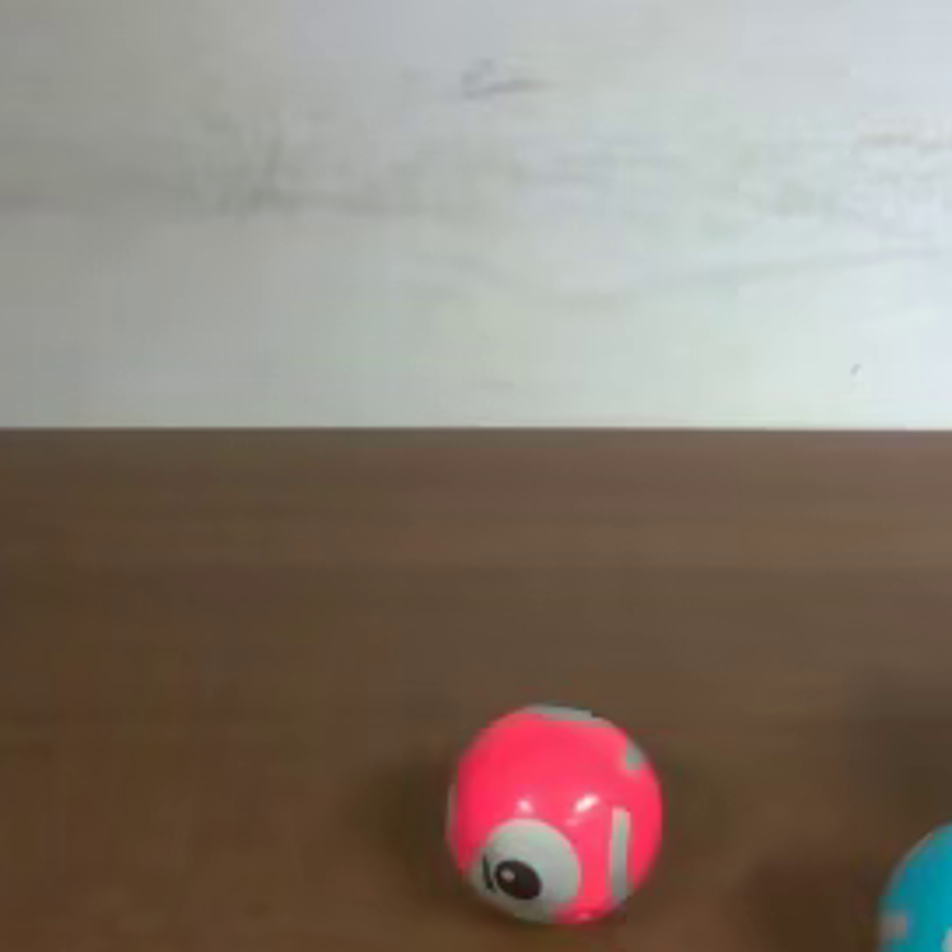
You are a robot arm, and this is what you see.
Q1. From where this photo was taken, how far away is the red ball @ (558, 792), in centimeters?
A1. 29.1

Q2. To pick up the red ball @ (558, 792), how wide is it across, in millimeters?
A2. 55

